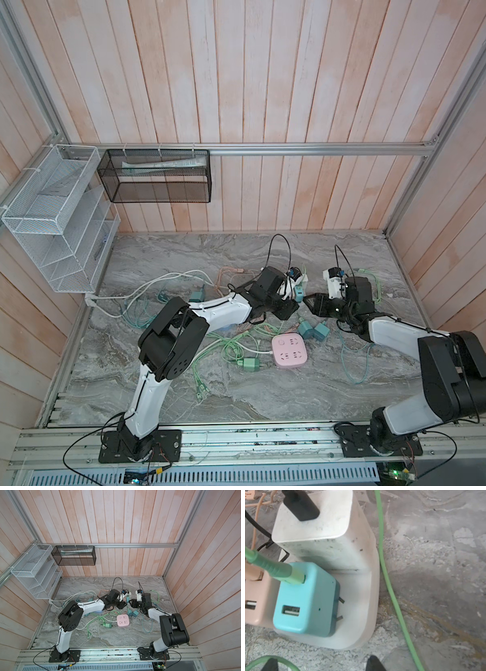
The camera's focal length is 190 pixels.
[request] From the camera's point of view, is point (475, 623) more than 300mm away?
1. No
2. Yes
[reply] 1
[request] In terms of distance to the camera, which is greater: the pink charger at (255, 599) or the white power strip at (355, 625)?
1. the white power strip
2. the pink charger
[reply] 1
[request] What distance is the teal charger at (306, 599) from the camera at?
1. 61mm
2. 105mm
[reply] 2
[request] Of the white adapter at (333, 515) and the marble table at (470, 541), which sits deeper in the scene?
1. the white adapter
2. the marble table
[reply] 2
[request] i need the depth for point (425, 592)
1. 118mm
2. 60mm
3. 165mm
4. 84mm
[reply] 3
